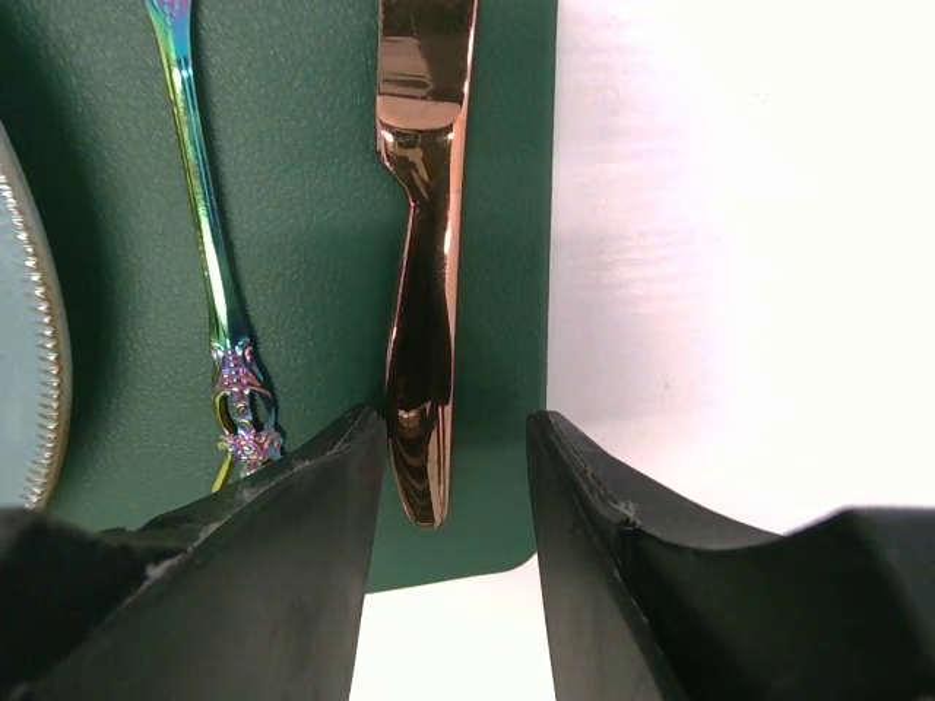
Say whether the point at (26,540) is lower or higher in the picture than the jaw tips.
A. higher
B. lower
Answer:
B. lower
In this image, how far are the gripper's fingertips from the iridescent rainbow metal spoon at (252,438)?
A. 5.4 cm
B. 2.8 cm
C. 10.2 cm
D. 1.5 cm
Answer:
A. 5.4 cm
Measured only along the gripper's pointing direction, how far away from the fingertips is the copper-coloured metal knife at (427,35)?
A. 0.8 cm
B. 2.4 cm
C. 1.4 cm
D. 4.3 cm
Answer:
D. 4.3 cm
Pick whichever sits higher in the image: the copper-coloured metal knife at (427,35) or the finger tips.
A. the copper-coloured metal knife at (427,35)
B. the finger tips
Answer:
A. the copper-coloured metal knife at (427,35)
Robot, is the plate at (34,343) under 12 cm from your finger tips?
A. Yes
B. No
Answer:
A. Yes
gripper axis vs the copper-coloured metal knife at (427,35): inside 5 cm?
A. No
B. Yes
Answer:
A. No
